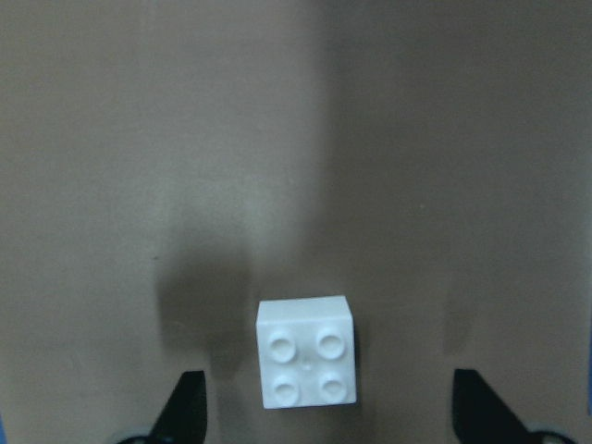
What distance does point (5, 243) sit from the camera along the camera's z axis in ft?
0.50

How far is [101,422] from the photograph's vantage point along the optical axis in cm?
16.7

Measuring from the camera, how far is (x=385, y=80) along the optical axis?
144mm

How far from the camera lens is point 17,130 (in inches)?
5.66

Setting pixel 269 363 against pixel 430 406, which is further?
pixel 430 406

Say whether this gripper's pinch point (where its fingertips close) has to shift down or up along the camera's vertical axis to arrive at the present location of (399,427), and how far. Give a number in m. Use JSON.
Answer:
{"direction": "down", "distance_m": 0.024}

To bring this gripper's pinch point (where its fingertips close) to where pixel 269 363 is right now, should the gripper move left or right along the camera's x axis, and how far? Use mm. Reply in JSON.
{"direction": "left", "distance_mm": 22}

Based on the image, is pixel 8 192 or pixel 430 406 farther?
pixel 430 406

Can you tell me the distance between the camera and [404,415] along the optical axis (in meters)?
0.17

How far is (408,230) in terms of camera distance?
0.15m

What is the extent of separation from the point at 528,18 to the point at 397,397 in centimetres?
14.4

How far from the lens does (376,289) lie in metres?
0.16

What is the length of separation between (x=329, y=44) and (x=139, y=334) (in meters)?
0.12

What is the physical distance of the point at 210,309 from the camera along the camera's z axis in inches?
6.27

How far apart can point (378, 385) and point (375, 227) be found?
6.4 cm

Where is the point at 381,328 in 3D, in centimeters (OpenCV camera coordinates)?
(3.2, 4.0, 16.3)

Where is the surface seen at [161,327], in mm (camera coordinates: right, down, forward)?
(-51, 39, 160)

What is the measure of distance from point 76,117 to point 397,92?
4.25 inches

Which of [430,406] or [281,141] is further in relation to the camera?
[430,406]

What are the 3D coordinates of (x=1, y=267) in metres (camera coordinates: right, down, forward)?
(-0.107, 0.016, 0.153)

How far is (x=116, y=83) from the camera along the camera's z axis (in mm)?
142

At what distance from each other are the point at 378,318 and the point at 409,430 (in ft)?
0.17

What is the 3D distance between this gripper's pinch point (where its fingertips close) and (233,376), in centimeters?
3.8

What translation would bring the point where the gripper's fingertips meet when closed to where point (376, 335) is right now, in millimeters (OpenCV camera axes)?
(17, -15, 3)

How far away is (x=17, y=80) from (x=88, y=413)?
0.408 ft
